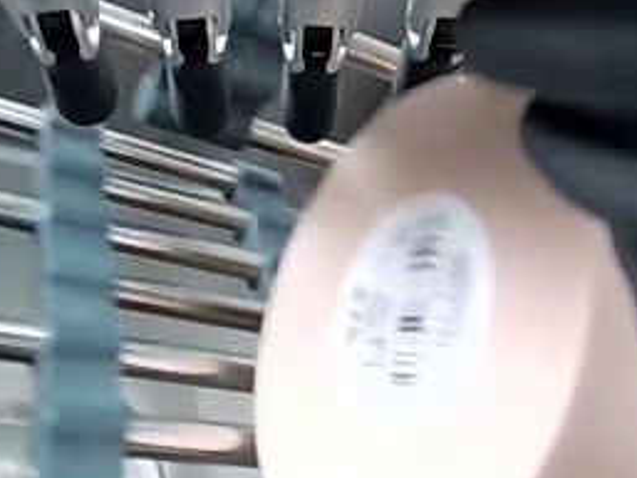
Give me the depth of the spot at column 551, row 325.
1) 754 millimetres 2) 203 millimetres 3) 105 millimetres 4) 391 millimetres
3)
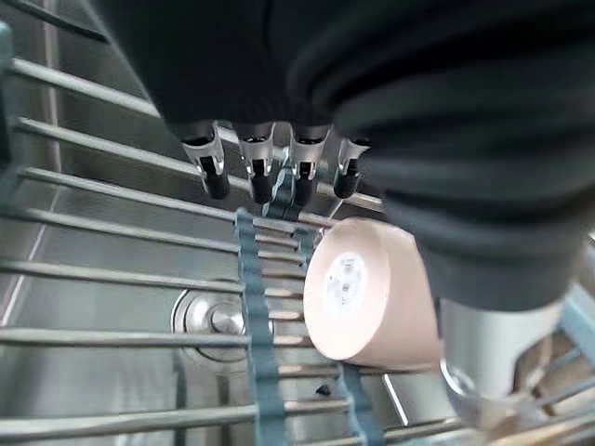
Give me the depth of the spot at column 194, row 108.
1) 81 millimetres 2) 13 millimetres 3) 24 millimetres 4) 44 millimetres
1)
